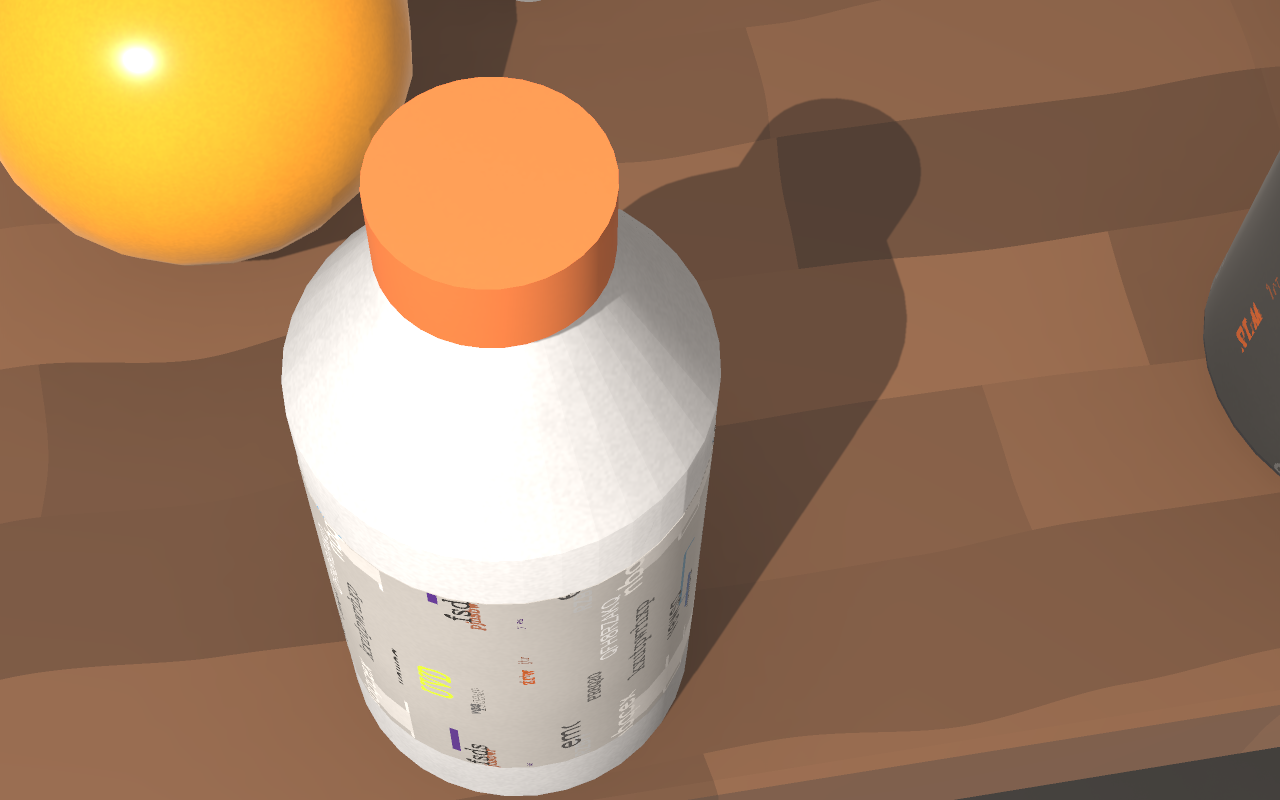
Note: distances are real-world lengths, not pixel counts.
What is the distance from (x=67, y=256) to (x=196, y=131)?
0.07m

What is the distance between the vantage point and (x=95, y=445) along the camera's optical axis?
1.212ft

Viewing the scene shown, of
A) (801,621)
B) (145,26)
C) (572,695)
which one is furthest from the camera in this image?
(801,621)

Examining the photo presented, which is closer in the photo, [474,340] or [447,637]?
[474,340]

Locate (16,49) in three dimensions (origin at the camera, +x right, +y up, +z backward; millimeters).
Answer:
(-104, 58, -336)

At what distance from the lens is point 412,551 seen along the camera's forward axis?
258mm

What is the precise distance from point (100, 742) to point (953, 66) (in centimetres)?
21.5

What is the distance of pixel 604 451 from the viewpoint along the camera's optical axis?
0.827ft

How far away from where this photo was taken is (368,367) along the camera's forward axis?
0.817 feet

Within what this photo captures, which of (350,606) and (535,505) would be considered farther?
(350,606)

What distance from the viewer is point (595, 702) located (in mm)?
309

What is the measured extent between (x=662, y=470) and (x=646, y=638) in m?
0.05

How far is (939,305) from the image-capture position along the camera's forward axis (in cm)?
38.9

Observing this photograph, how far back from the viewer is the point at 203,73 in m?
0.33

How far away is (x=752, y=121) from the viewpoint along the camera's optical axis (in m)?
0.41

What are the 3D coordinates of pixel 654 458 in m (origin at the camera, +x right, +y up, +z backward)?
(0.002, -0.007, -0.258)

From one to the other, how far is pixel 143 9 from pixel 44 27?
17 mm

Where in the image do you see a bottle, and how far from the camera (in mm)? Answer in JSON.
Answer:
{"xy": [506, 441], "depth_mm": 247}
